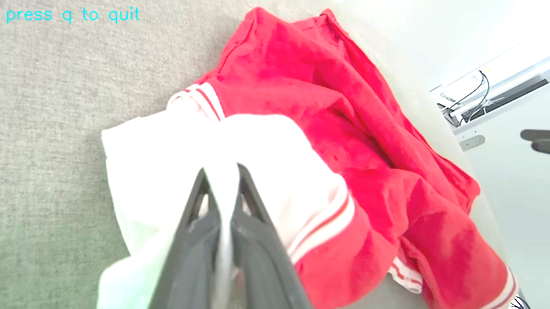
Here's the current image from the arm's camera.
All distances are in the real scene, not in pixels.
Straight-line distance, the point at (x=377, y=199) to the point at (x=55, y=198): 7 inches.
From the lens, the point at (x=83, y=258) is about 5 inches away.
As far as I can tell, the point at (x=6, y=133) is 4 inches from the camera.
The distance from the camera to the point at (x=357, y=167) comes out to 10 inches.
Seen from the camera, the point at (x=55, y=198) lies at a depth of 5 inches.
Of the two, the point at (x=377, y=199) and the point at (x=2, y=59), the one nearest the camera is the point at (x=2, y=59).
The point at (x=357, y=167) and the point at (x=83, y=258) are 7 inches apart.
